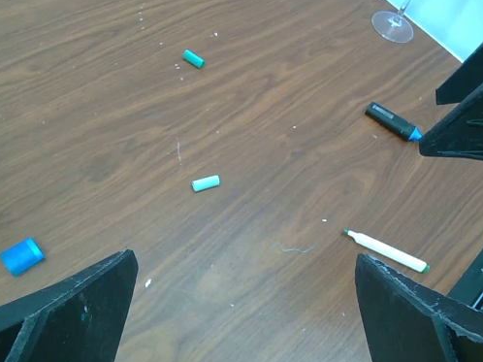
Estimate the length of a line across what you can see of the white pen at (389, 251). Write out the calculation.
True span ≈ 11.1 cm
Edges: (345, 231), (428, 270)
Span in pixels = √((428 - 345)² + (270 - 231)²) = 92 px
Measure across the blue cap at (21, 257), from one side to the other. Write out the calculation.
True span ≈ 2.4 cm
Edges: (15, 246), (28, 267)
Span in pixels = √((28 - 15)² + (267 - 246)²) = 25 px
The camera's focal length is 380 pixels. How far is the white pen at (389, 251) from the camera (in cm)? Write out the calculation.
Distance from the camera = focal length × true span / span in pixels = 380 × 11.1 / 92 = 45.8 cm
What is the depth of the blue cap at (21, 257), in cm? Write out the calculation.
Distance from the camera = focal length × true span / span in pixels = 380 × 2.4 / 25 = 36.5 cm
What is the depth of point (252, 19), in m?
0.599
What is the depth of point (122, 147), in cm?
44.5
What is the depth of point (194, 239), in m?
0.413
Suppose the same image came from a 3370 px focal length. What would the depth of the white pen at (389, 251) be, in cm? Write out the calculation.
Distance from the camera = focal length × true span / span in pixels = 3370 × 11.1 / 92 = 406.6 cm
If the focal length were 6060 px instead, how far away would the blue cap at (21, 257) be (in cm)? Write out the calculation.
Distance from the camera = focal length × true span / span in pixels = 6060 × 2.4 / 25 = 581.8 cm
